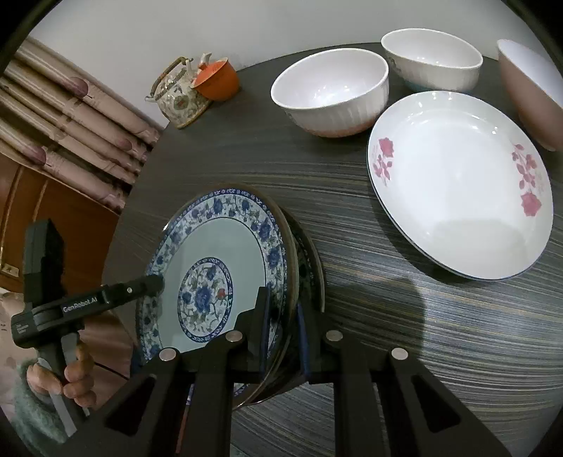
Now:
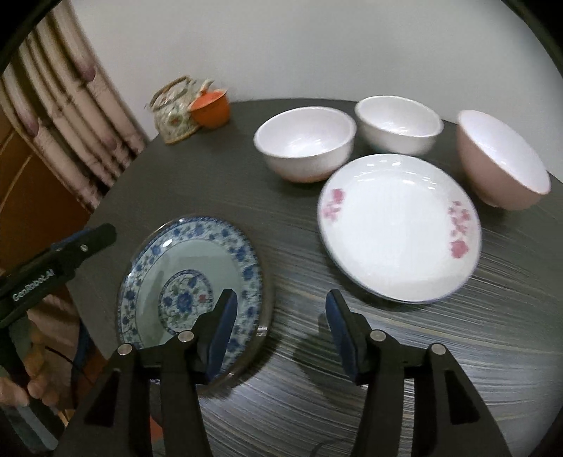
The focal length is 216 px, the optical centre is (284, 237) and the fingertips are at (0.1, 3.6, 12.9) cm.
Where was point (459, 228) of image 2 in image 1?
[527, 178]
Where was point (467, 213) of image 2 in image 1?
[532, 159]
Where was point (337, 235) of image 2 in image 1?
[395, 196]
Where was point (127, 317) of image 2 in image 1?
[149, 317]
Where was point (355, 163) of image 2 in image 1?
[398, 105]
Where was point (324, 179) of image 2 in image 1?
[366, 129]
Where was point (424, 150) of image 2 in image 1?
[470, 84]
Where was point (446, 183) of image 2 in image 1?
[503, 123]
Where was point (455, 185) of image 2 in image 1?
[513, 125]
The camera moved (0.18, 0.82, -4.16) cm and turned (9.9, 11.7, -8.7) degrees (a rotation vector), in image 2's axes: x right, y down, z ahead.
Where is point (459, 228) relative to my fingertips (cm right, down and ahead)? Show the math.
Same point in image 1: (527, 178)
Lens distortion: too large to triangulate
Estimated depth ≈ 16.7 cm
Right of the camera ≈ 17.9 cm
Down from the camera ≈ -0.8 cm
From the fingertips = (right, down, depth) - fingertips = (17.9, -0.8, 16.7) - (0.1, 3.6, 12.9) = (17.8, -4.4, 3.8) cm
Is that point where the fingertips would close? no
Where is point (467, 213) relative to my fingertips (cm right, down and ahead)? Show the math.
Same point in image 1: (532, 159)
Lens distortion: too large to triangulate
Estimated depth ≈ 16.1 cm
Right of the camera ≈ 18.8 cm
Down from the camera ≈ -2.4 cm
From the fingertips = (right, down, depth) - fingertips = (18.8, -2.4, 16.1) - (0.1, 3.6, 12.9) = (18.7, -6.0, 3.2) cm
Is that point where the fingertips would close? no
